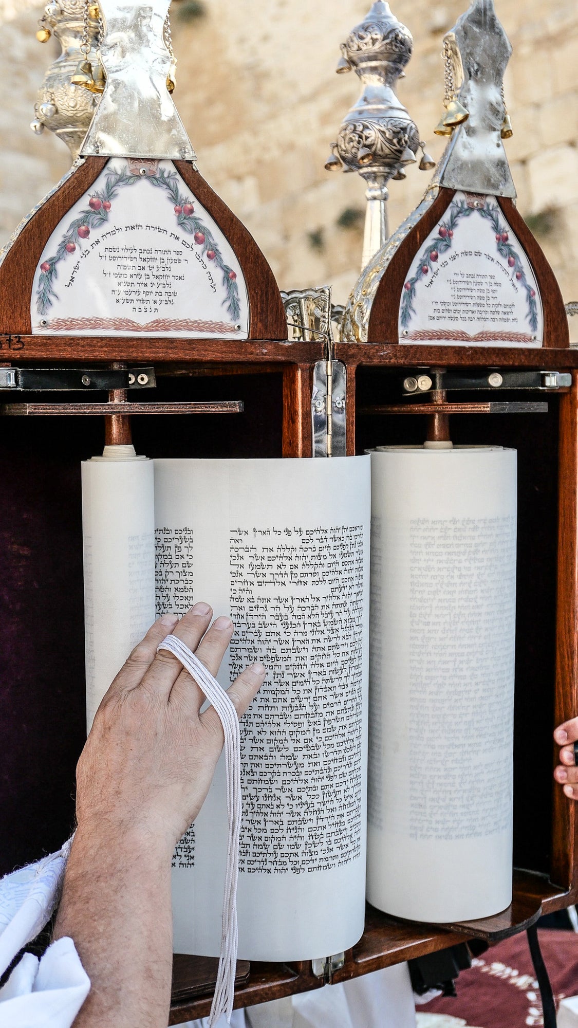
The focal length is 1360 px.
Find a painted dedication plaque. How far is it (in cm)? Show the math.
Position in the image: (140, 262)
Opposite edges: (43, 254), (241, 270)
Span in the image = √((241 − 43)² + (270 − 254)²) = 199 px
True span ≈ 16.1 cm
Distance = focal length × true span ÷ span in the image = 1360 × 16.1 ÷ 199 = 110.0 cm
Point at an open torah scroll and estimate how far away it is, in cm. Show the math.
Position in the image: (321, 677)
Opposite edges: (272, 459), (395, 912)
Span in the image = √((395 − 272)² + (912 − 459)²) = 469 px
True span ≈ 41.2 cm
Distance = focal length × true span ÷ span in the image = 1360 × 41.2 ÷ 469 = 119.5 cm
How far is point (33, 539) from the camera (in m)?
1.264
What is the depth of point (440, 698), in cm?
123.1
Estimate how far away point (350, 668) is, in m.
1.187
